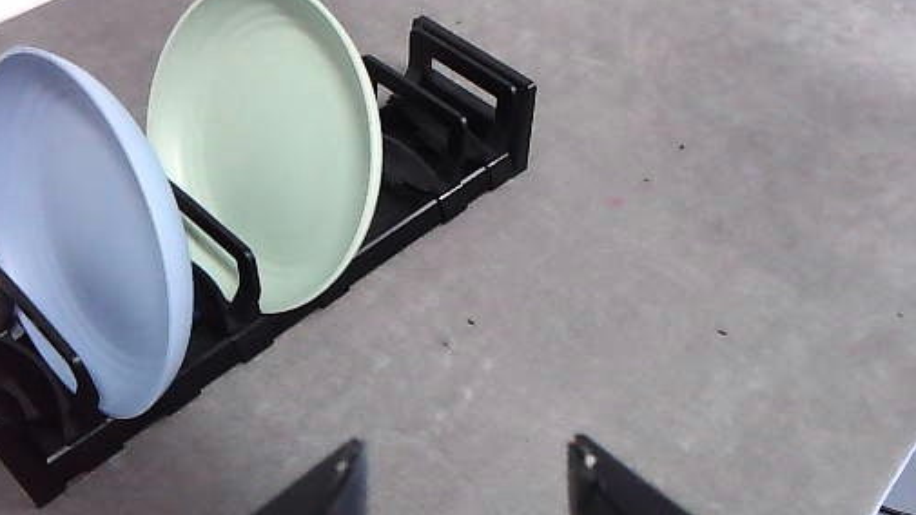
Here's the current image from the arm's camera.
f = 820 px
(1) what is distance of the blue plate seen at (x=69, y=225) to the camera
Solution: Around 48.0 cm.
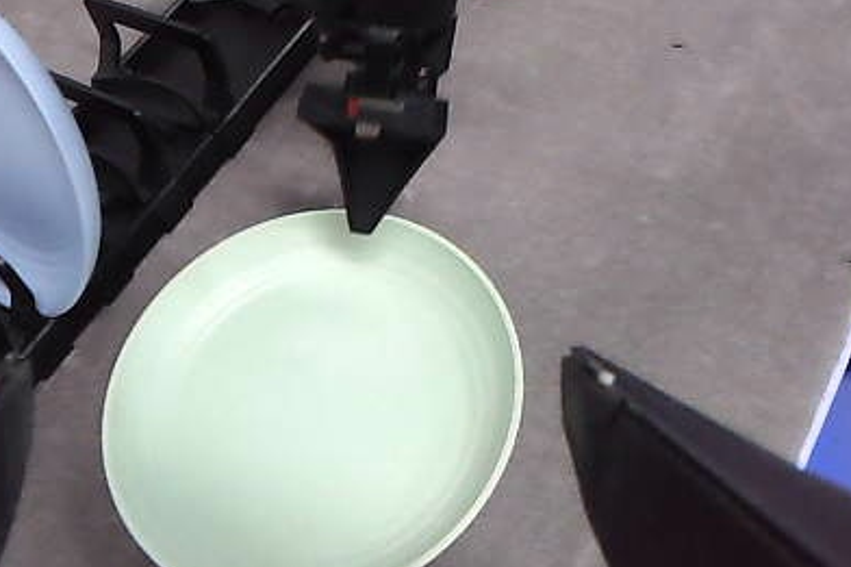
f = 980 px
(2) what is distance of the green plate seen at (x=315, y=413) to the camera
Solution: Around 47.3 cm.
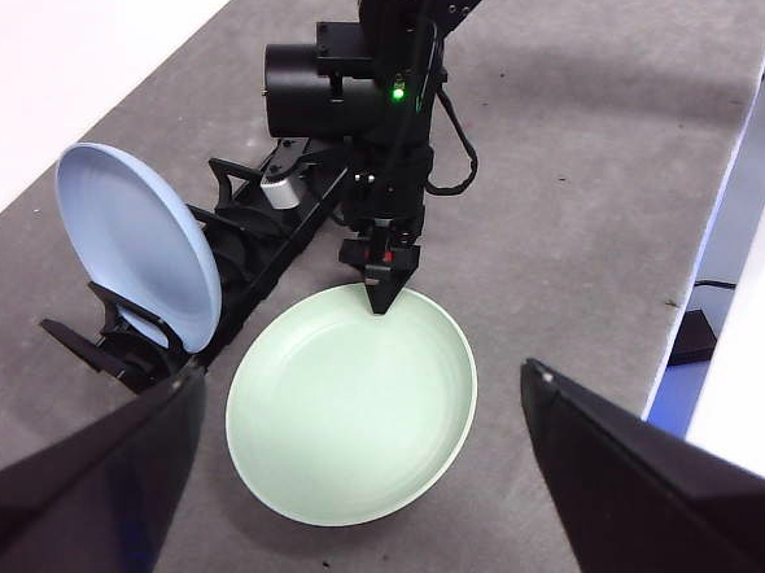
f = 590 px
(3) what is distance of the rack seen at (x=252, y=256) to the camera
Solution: Around 55.8 cm.
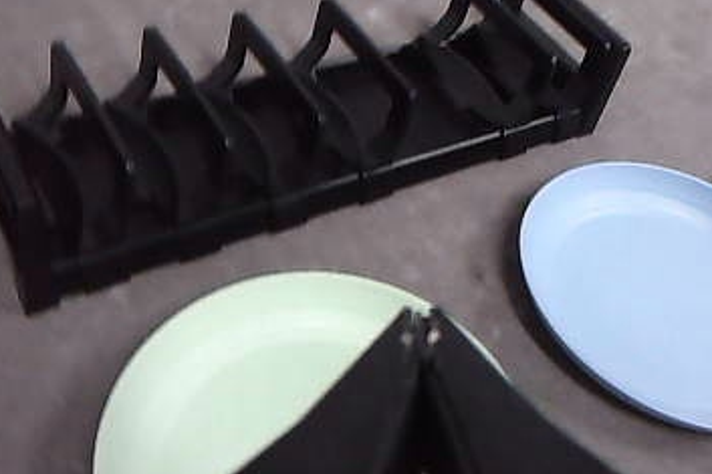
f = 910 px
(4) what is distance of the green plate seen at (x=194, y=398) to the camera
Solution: Around 43.8 cm.
